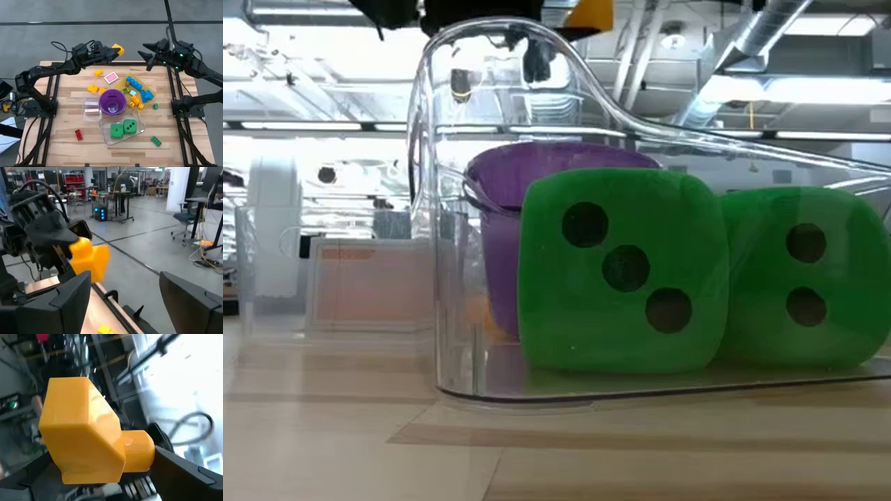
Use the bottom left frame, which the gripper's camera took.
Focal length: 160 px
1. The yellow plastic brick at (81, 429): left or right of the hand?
left
